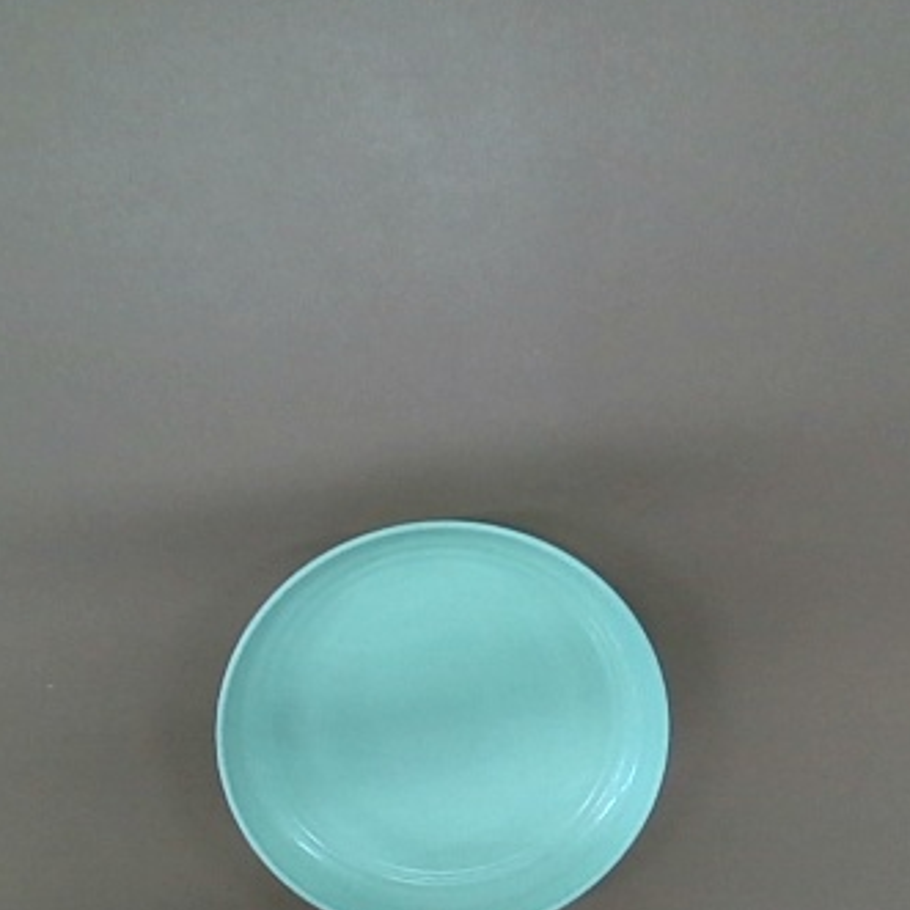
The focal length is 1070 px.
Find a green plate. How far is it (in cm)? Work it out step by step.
Location: (444, 735)
Edges: (218, 731), (666, 731)
Span in pixels = 666 − 218 = 448 px
Physical span ≈ 19.5 cm
Distance from the camera = focal length × physical span / span in pixels = 1070 × 19.5 / 448 = 46.6 cm
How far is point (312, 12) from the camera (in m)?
0.41
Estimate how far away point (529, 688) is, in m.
0.48
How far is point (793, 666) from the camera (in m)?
0.49
